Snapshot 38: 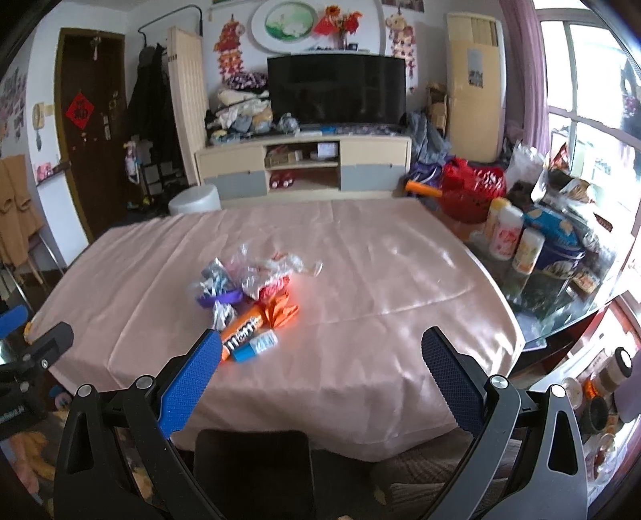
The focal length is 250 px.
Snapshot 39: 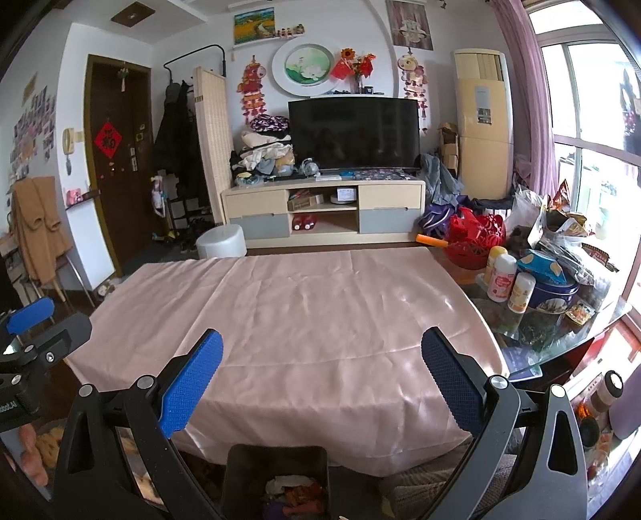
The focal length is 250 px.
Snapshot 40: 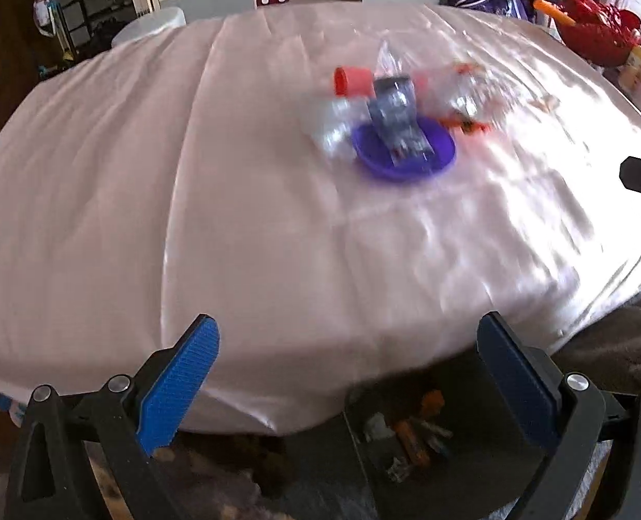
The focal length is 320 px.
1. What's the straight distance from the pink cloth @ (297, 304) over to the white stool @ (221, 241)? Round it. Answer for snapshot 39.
approx. 3 feet
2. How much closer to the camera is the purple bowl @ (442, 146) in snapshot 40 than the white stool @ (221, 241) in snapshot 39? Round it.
4 feet
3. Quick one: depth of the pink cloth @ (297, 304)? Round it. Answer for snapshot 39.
approx. 2 feet
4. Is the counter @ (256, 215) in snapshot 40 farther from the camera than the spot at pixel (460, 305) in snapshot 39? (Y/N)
N
